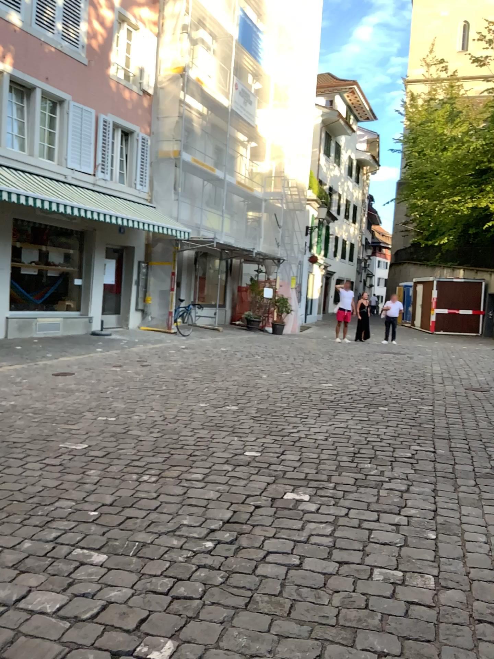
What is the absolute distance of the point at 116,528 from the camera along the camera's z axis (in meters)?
2.80

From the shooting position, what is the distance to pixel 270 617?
2066 mm

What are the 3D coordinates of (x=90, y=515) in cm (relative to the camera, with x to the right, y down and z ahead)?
(-83, 103, 295)

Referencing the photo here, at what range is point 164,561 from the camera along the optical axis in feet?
8.08

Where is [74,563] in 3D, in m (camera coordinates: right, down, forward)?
(-0.76, 1.07, 2.44)

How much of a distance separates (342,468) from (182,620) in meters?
1.89

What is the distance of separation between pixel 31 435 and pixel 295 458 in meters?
2.17

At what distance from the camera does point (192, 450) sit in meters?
4.08

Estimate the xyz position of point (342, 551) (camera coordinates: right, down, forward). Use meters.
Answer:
(0.45, 1.06, 2.57)

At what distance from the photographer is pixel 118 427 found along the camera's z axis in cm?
471

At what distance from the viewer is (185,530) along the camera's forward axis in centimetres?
277

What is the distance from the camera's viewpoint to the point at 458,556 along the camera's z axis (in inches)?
99.6

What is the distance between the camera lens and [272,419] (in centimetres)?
499

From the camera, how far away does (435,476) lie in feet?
11.8

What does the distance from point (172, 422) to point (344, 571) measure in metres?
2.74

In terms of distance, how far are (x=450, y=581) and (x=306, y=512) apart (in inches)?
34.4

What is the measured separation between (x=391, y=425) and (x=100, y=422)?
2560 mm
